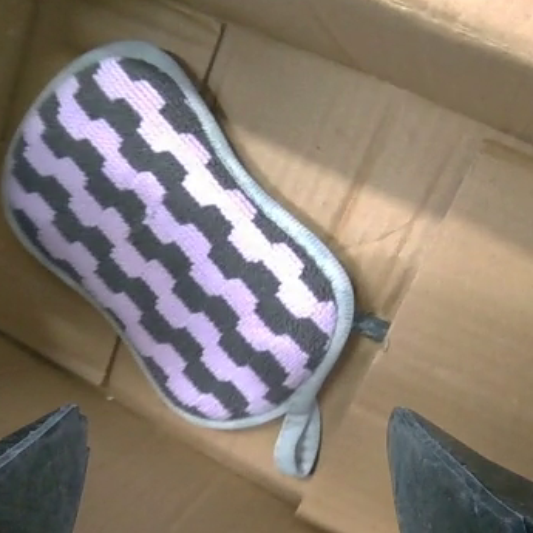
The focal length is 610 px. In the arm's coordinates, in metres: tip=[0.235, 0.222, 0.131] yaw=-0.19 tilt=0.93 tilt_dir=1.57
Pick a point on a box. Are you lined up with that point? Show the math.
Box: at (512, 166)
Where the gripper would land, going straight down: (299, 403)
Offset right in the image: about 0.073 m
Offset up in the image: about 0.079 m
Image right, in the arm's axes = (cos(yaw), sin(yaw)) = (cos(-0.19), sin(-0.19)) = (0.982, -0.189)
Image up, in the arm's axes = (-sin(yaw), cos(yaw)) = (0.189, 0.982)
Move = offset right * image right + offset up * image up = 0.073 * (0.982, -0.189) + 0.079 * (0.189, 0.982) = (0.087, 0.064) m
Goal = tip + move = (0.235, 0.222) + (0.087, 0.064) = (0.322, 0.286) m
Length of the move = sqrt(0.087^2 + 0.064^2) = 0.108 m
Lined up (within 0.02 m)? 0.108 >= 0.02, so no
